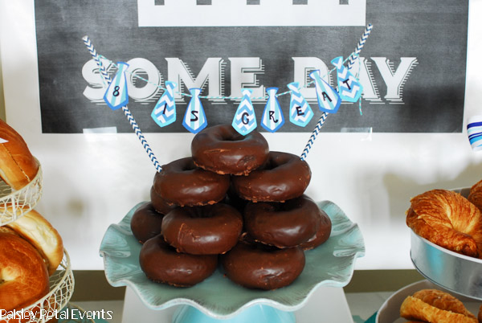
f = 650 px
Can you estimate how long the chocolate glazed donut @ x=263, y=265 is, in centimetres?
8.5cm

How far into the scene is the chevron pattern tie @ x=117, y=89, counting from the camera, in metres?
0.713m

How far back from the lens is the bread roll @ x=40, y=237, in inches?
28.0in

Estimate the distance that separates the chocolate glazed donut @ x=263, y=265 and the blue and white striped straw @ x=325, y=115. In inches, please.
7.5in

